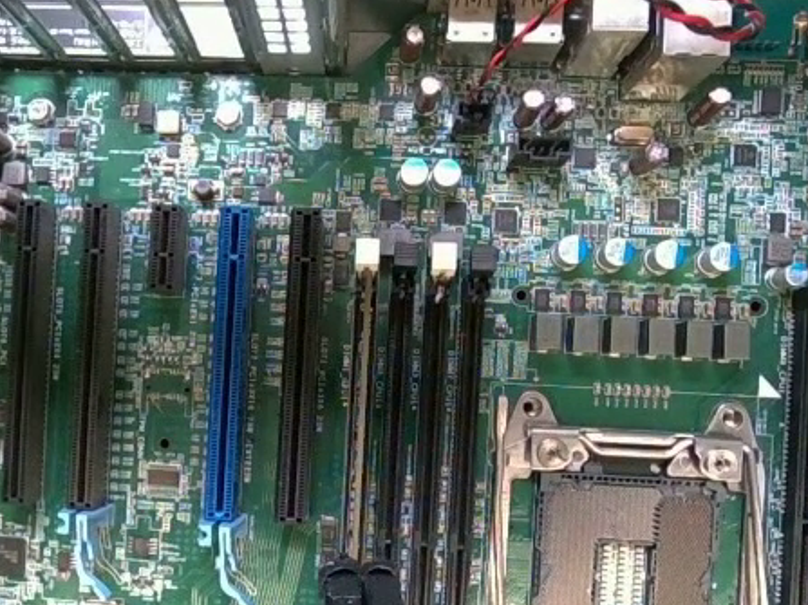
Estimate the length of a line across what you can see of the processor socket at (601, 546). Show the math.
Real size ≈ 7.6 cm
Opposite edges: (490, 541), (766, 555)
Size in pixels = √((766 - 490)² + (555 - 541)²) = 276 px
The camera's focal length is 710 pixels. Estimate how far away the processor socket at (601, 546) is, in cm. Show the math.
Distance from the camera = focal length × real size / size in pixels = 710 × 7.6 / 276 = 19.6 cm
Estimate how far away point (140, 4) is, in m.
0.18
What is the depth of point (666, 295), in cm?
20.2
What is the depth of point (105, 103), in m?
0.21
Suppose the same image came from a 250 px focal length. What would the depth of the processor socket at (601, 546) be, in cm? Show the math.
Distance from the camera = focal length × real size / size in pixels = 250 × 7.6 / 276 = 6.9 cm
